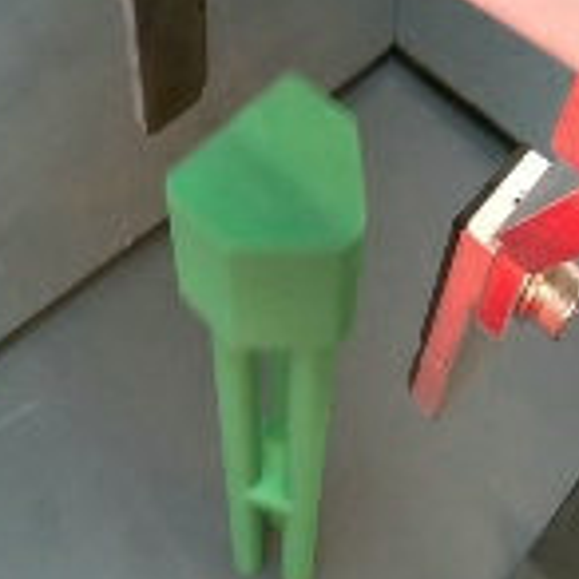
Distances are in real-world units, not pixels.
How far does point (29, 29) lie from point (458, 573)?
259 millimetres

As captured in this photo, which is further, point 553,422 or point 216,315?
point 553,422

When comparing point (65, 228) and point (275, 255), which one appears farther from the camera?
point (65, 228)

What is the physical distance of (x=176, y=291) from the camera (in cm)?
30.4

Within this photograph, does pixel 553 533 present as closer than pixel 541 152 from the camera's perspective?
Yes

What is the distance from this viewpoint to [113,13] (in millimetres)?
306

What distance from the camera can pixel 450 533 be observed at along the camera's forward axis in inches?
9.88

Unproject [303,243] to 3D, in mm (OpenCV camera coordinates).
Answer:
(2, -6, 121)

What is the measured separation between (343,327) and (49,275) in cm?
20.0

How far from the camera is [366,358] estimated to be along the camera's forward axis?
0.292 metres

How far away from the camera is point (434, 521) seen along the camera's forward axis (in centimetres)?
25.3

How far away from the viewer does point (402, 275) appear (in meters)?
0.318

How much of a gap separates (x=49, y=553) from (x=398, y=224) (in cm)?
20.9

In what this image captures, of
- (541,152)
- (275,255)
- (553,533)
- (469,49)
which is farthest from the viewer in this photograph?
(469,49)

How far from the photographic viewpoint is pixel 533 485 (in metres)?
0.262

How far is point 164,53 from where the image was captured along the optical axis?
13.2 cm

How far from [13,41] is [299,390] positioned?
0.208 meters

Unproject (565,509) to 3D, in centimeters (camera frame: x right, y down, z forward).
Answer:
(10.2, 6.1, 23.2)

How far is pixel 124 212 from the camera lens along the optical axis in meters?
0.311

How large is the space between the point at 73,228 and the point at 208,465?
0.112m

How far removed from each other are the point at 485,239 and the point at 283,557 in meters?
0.143

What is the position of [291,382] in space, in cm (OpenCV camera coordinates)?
(0.0, 1.8, 15.8)

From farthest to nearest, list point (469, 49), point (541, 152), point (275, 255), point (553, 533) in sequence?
point (469, 49), point (541, 152), point (553, 533), point (275, 255)
